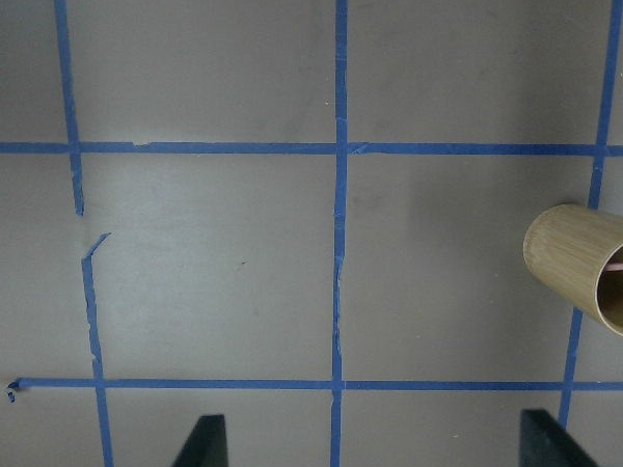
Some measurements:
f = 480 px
Q: in the tool frame, how should the end effector translate to align with the wooden cup?
A) 175 millimetres right / 44 millimetres up
B) 175 millimetres left / 44 millimetres up
C) 175 millimetres left / 44 millimetres down
D) 175 millimetres right / 44 millimetres down
A)
how far away is the wooden cup from the camera in this shot
A) 377 millimetres
B) 700 millimetres
C) 203 millimetres
A)
